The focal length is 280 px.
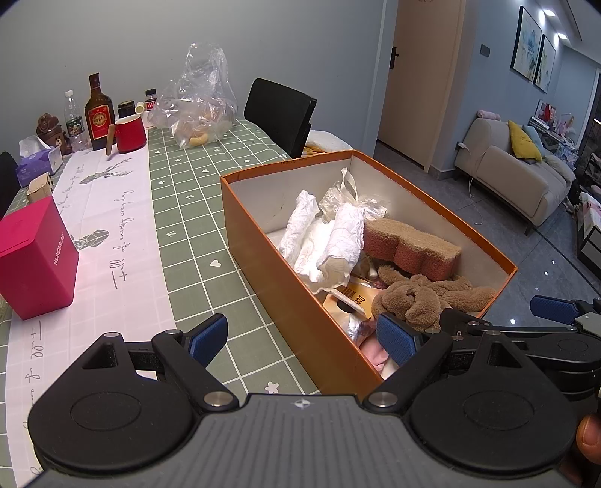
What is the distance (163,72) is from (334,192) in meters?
0.837

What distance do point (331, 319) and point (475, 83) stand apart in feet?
8.182

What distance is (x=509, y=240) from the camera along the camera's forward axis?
1.656 metres

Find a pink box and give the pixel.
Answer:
(34, 259)

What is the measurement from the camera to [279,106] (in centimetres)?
71.4

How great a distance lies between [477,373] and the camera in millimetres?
62

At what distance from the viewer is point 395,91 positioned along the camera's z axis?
2.271 metres

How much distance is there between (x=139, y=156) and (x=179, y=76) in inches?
13.71

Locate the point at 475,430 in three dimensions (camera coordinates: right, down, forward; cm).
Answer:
(3.7, 3.8, 4.2)

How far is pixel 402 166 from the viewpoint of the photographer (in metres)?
2.321

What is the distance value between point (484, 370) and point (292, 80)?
4.048 ft

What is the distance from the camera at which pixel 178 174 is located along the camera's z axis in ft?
1.783

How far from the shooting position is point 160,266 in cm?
35.4

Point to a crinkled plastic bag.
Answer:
[349, 199]

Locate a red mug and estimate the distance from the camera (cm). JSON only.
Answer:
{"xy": [130, 133], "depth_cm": 60.9}

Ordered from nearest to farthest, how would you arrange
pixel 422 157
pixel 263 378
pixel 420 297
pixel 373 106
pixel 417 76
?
pixel 420 297, pixel 263 378, pixel 373 106, pixel 417 76, pixel 422 157

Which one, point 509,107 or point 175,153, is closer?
point 175,153

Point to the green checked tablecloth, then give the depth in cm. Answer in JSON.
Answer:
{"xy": [195, 210], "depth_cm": 45.1}

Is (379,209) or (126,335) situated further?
(379,209)

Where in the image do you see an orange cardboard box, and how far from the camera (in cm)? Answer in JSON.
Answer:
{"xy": [278, 285], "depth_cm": 24.9}

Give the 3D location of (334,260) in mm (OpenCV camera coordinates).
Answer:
(31, 8, 258)

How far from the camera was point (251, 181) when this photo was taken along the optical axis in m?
0.344

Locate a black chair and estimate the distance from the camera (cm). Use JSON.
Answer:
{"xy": [282, 116], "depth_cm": 69.6}
